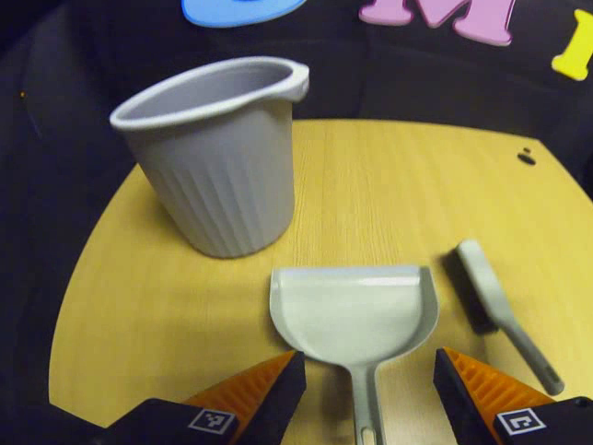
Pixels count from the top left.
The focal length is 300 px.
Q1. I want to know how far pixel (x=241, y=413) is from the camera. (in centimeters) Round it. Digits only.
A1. 7

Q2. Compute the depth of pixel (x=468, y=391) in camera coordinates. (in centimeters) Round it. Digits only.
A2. 8

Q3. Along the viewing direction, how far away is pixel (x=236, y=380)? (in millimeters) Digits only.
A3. 99

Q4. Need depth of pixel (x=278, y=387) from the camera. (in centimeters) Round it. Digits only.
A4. 9

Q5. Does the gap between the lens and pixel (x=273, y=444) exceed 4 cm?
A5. Yes

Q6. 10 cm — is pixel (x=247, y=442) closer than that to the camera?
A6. Yes

